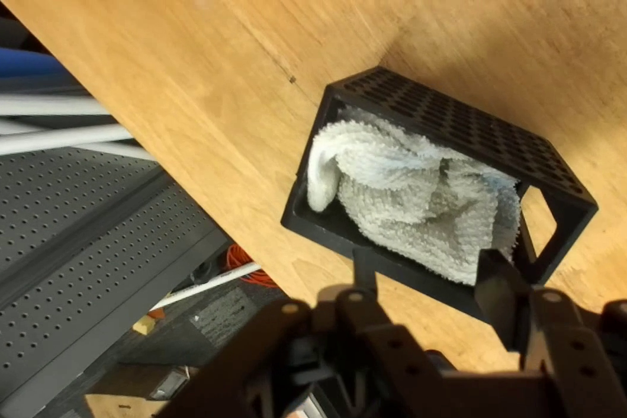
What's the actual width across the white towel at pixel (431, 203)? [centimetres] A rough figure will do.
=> 6
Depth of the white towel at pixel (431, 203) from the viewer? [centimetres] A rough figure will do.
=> 22
